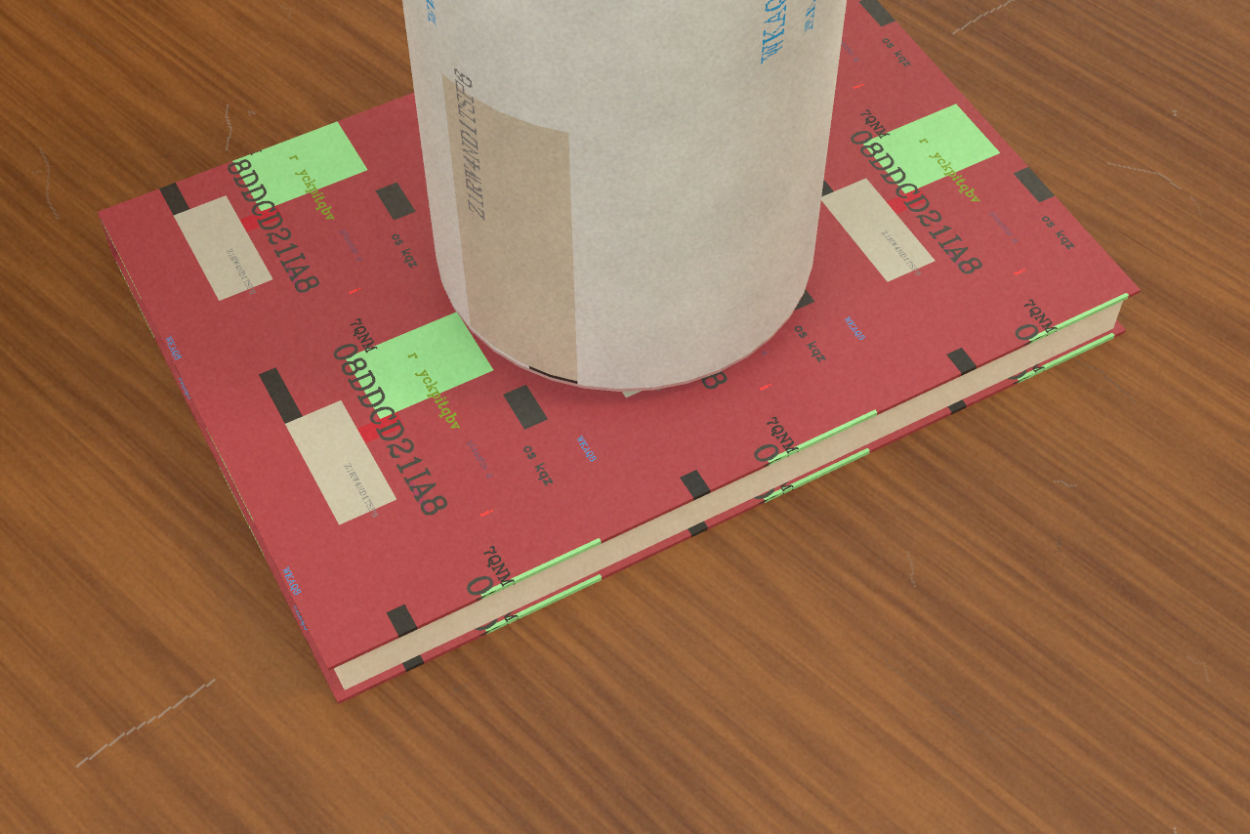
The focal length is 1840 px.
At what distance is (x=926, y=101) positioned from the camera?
0.388 meters

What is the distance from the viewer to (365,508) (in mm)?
330

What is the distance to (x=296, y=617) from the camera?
1.087 ft

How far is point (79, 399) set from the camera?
0.361 metres

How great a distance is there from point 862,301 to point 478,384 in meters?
0.076

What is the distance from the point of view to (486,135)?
29.5cm

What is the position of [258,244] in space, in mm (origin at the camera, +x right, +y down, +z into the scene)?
(-73, -34, 365)

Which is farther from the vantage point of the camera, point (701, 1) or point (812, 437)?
point (812, 437)

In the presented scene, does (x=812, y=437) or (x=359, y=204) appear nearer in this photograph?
(x=812, y=437)

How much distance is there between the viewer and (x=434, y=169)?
32.1 centimetres

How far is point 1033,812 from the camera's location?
311 mm

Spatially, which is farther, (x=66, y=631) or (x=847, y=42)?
(x=847, y=42)

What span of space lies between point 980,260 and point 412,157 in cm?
11.7

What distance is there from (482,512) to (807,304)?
7.7 centimetres

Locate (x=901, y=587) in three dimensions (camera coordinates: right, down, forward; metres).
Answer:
(0.051, 0.031, 0.336)

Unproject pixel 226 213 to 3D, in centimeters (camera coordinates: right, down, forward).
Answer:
(-8.0, -4.1, 37.0)

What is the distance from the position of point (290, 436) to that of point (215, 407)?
0.016 meters

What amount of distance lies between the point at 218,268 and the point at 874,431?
0.132 meters

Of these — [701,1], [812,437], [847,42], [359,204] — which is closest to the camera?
[701,1]

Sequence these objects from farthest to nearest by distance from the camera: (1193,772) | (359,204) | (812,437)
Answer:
1. (359,204)
2. (812,437)
3. (1193,772)

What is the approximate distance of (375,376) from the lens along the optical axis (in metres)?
0.347

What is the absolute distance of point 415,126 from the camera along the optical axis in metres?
0.384

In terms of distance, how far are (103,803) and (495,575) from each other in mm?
77
